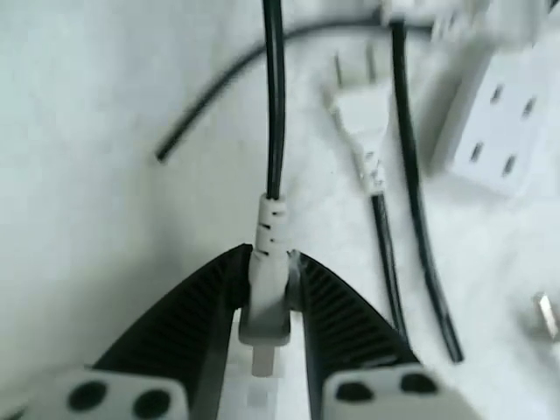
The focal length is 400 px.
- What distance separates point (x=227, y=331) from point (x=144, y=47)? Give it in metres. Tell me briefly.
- As the crow flies, point (x=227, y=331) to point (x=144, y=47) is 0.116 metres.
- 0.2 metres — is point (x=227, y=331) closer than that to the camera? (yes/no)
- Yes
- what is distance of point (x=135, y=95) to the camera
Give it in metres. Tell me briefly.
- Point (x=135, y=95) has a depth from the camera of 0.157 metres.
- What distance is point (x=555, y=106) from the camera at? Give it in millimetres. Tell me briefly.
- From where the picture was taken, point (x=555, y=106) is about 154 millimetres away.
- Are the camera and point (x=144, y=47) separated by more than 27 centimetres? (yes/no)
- No
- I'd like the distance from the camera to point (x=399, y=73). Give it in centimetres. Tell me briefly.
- The camera is separated from point (x=399, y=73) by 15.3 centimetres.
